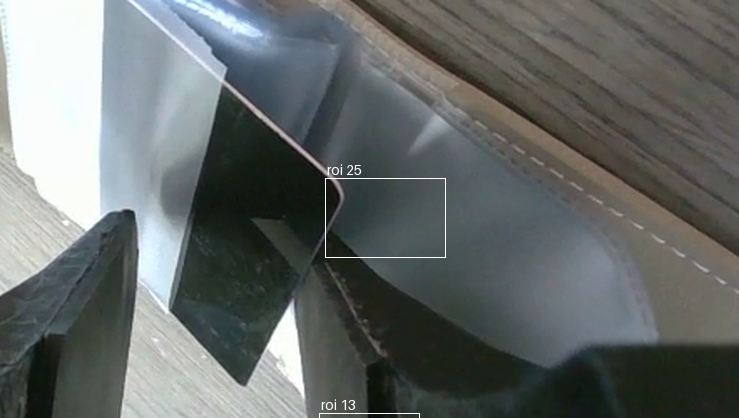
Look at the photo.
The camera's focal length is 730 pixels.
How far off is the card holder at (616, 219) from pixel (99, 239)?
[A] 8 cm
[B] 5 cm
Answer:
[A]
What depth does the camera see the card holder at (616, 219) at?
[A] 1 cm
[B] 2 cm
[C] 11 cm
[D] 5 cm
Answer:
[C]
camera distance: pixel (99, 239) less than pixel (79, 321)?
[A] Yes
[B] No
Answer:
[B]
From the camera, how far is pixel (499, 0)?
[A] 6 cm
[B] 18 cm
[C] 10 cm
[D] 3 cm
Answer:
[C]
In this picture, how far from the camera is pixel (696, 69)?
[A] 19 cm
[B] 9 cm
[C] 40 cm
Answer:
[B]
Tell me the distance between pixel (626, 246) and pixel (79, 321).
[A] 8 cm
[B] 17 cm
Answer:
[A]
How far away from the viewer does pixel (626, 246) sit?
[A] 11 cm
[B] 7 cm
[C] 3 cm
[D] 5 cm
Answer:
[A]
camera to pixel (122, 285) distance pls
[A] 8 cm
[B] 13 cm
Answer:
[B]
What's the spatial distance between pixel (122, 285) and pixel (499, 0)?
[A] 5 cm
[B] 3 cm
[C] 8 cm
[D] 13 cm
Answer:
[C]
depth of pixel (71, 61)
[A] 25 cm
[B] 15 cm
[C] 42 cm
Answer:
[B]
